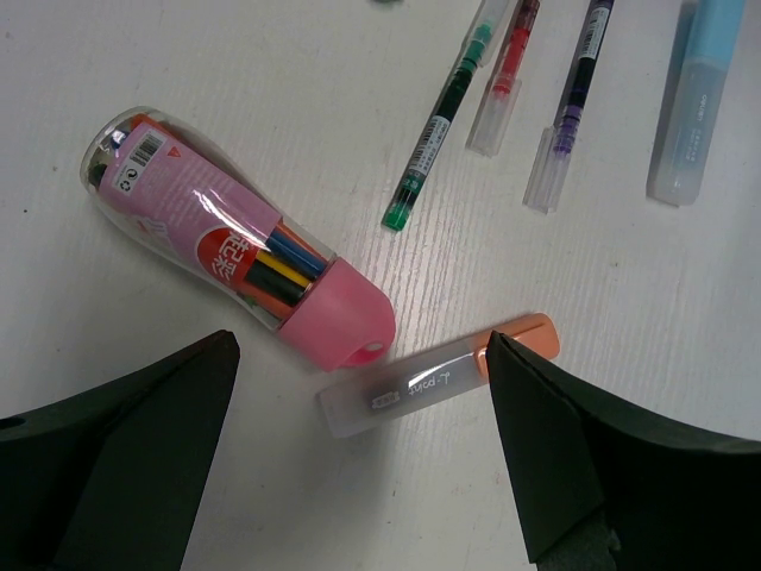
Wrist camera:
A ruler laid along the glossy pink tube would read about 13cm.
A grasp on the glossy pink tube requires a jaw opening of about 4cm.
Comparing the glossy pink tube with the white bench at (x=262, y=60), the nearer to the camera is the glossy pink tube.
